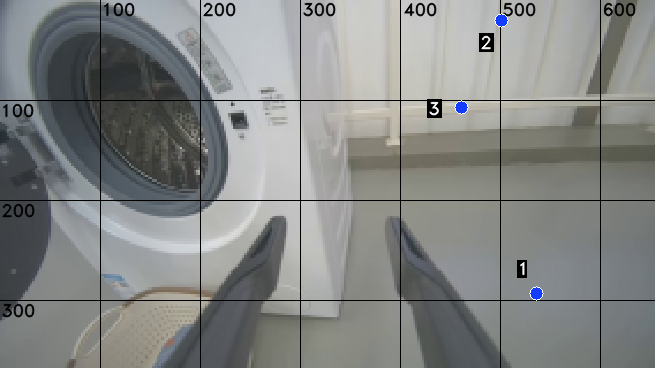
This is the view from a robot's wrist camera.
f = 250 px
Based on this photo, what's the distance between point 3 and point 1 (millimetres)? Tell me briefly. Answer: The distance separating point 3 and point 1 is roughly 735 mm.
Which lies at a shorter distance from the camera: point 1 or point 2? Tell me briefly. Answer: Checking point 1 against point 2, the one with less depth is point 1.
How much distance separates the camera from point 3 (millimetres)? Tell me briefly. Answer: Relative to the camera, point 3 sits at a depth of 1017 mm.
